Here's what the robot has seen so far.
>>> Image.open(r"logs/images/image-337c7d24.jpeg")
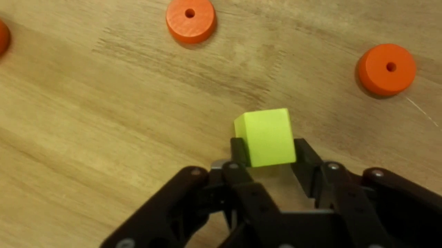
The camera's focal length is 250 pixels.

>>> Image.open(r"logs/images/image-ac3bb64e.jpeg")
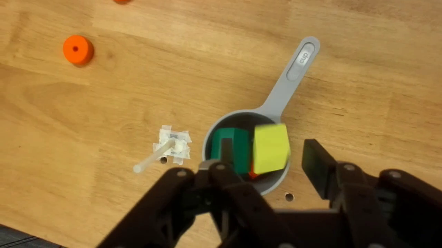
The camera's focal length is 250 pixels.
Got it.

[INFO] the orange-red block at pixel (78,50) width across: 39 mm
